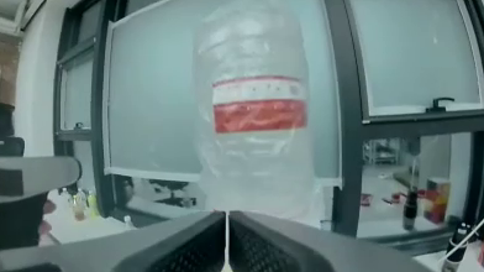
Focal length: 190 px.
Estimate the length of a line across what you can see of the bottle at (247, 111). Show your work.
Physical size: about 21.1 cm
Edge pixels: (199, 115), (306, 108)
Size in the image = sqrt((306 - 199)^2 + (115 - 108)^2) = 107 px
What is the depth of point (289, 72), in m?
0.329
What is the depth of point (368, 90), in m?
0.683
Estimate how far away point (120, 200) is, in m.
1.363
